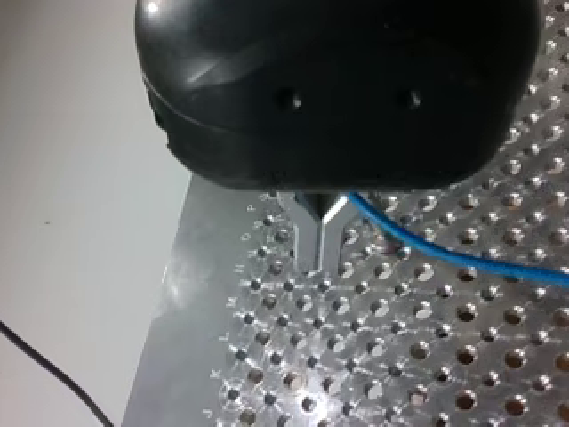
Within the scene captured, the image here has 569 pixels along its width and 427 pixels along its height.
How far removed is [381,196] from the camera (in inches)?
11.83

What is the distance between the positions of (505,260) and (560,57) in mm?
127

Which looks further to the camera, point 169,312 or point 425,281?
point 169,312

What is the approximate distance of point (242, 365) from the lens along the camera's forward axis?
27.9 cm

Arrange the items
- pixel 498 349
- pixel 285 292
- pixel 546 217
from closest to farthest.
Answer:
pixel 498 349
pixel 546 217
pixel 285 292

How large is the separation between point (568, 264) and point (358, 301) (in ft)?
0.320

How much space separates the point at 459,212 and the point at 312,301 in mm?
89

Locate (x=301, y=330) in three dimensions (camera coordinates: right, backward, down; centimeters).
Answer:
(0.9, -27.7, 6.0)

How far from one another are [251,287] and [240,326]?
2.3 cm

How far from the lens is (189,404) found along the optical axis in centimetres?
27.7

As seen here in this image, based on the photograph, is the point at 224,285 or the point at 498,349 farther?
the point at 224,285

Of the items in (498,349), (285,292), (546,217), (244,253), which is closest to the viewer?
(498,349)

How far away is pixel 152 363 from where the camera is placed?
297 mm

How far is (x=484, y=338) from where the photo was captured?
24.9 centimetres

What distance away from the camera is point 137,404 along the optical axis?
0.943 feet

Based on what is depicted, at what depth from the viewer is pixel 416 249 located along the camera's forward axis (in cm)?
27.8

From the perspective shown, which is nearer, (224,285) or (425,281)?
(425,281)

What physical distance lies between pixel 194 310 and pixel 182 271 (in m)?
0.028

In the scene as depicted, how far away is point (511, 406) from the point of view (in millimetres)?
230

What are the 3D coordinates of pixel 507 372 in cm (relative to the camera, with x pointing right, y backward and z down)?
(9.7, -23.7, 6.9)

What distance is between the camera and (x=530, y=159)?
281mm

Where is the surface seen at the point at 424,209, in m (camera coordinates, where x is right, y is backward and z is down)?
(0.074, -0.287, -0.002)

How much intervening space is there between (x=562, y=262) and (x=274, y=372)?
0.146 meters
